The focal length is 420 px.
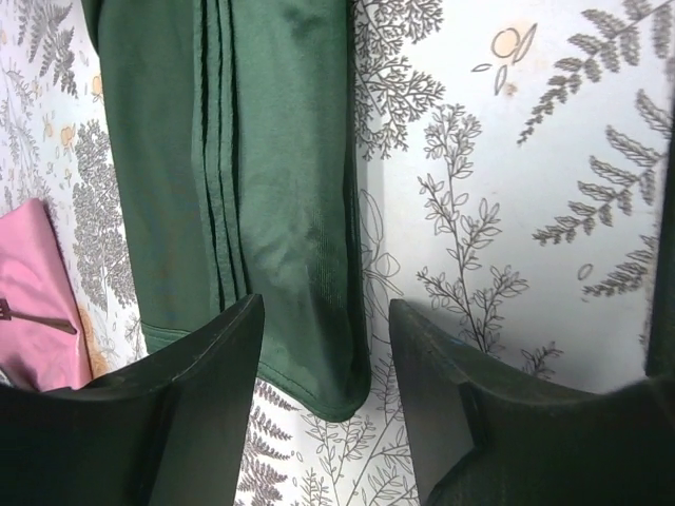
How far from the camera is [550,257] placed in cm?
11.9

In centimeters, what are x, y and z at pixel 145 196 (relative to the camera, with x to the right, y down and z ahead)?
(-9.3, -3.0, 20.8)

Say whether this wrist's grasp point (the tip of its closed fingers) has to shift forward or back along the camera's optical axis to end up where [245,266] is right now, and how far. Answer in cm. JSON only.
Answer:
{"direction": "forward", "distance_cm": 3.2}

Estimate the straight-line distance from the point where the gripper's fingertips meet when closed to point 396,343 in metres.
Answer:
0.032

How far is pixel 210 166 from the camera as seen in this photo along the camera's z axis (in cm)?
17.8

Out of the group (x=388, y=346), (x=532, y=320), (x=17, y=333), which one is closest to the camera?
(x=532, y=320)

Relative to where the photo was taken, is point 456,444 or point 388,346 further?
point 388,346

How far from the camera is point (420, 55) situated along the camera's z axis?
13.0cm

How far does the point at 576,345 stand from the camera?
120 millimetres

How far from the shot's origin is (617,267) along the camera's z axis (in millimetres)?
110

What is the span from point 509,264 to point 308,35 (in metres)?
0.098

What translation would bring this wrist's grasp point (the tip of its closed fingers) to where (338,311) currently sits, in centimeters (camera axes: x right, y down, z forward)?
(0.5, 0.2, 0.3)

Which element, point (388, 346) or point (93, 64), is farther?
point (93, 64)

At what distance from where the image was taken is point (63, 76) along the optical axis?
266 mm

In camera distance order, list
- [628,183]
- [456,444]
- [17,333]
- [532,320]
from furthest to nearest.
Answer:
[17,333]
[532,320]
[628,183]
[456,444]

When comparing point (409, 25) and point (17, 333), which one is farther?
point (17, 333)

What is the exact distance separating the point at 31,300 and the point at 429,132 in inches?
15.41

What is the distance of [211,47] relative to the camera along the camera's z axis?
0.549 feet

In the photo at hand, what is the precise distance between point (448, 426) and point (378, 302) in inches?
3.34

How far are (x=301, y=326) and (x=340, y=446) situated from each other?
6.3cm

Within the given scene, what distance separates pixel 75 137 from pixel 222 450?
0.861ft

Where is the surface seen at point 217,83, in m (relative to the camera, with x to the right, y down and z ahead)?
(-0.046, -0.071, 0.168)

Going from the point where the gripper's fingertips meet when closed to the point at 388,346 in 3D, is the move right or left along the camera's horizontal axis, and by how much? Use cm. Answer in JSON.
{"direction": "right", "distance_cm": 2.4}

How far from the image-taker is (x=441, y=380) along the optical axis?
0.078m

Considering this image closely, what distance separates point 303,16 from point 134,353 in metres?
0.240

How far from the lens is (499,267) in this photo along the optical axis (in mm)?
128

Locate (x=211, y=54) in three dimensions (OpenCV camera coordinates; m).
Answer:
(-0.048, -0.083, 0.168)
